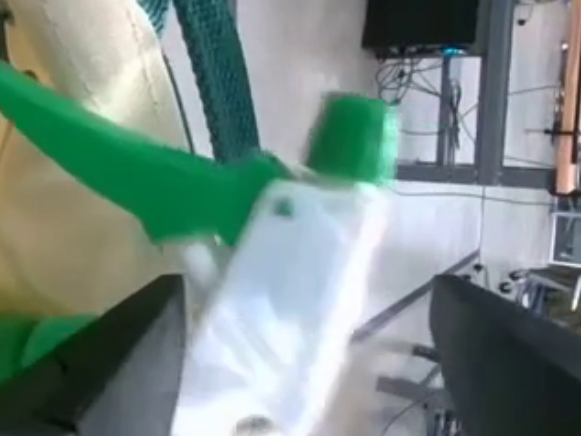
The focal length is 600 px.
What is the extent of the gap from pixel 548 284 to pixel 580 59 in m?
2.297

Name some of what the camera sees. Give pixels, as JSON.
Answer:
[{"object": "green sprayer", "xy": [213, 185]}, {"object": "bag", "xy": [57, 48]}]

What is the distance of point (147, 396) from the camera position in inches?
3.15

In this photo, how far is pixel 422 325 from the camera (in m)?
3.679

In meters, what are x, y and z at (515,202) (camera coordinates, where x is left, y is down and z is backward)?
(-1.875, -0.135, -5.047)

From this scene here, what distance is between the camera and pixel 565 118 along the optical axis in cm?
246.0

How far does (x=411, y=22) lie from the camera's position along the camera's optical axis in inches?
98.60

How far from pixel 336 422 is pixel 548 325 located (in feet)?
9.231

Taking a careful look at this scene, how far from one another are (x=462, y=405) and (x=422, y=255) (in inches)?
139.12

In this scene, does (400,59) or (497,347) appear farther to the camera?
(400,59)

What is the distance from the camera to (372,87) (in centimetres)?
274.7

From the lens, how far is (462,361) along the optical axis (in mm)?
94

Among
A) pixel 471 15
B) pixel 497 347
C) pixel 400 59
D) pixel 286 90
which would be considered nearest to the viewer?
pixel 497 347

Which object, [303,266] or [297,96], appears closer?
[303,266]

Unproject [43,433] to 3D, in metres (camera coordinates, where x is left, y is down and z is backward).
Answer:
(0.023, 0.020, -0.054)

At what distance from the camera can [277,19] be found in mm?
1987

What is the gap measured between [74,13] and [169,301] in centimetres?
5.3

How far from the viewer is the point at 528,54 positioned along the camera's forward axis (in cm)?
289.1
